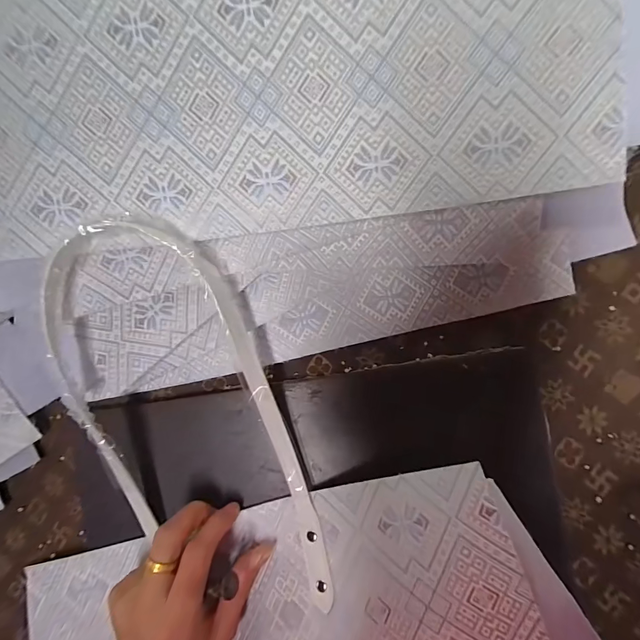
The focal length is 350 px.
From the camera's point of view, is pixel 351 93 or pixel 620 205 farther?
pixel 620 205

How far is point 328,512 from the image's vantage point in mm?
282

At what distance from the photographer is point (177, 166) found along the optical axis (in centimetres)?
24.2

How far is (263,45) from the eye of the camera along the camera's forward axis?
0.223m

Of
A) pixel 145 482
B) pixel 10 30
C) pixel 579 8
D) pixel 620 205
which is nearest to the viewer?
pixel 579 8

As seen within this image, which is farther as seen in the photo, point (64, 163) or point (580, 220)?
point (580, 220)

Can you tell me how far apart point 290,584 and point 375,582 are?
0.073 metres

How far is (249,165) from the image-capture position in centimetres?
24.0

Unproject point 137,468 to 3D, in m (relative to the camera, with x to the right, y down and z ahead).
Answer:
(-0.155, 0.126, 0.301)

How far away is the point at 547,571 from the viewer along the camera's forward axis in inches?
8.89

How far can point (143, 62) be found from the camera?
22.9cm

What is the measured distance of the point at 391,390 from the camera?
0.300 meters

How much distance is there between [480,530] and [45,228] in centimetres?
35.8

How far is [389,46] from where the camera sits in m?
0.216

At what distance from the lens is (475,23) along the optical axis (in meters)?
0.208

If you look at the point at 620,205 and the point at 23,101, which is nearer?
the point at 23,101

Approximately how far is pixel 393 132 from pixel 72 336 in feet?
0.911

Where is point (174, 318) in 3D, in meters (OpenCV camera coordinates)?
(-0.111, -0.001, 0.271)

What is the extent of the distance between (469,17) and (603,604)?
1.395 ft

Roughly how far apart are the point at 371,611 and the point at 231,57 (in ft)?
1.269

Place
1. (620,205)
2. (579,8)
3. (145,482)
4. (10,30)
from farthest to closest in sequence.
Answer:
(145,482), (620,205), (10,30), (579,8)

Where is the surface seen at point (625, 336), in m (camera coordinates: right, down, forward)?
(0.237, 0.013, 0.275)

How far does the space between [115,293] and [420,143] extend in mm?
235
